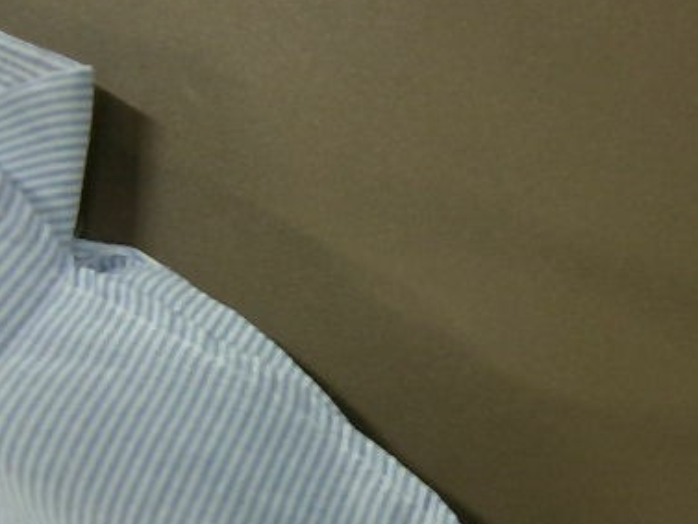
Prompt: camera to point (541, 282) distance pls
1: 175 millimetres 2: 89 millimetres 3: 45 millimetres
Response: 1: 175 millimetres

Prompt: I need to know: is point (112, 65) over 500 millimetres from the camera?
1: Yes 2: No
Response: 2: No

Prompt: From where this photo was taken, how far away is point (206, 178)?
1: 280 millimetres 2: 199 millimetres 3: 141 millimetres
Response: 2: 199 millimetres

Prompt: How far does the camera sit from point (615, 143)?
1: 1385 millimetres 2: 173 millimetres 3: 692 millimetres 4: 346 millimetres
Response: 2: 173 millimetres

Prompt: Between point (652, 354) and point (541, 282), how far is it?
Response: 27 millimetres

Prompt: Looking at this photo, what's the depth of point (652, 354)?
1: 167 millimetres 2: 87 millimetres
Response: 1: 167 millimetres

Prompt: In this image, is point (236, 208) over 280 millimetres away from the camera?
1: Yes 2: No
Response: 2: No

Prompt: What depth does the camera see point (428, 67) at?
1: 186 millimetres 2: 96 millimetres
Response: 1: 186 millimetres

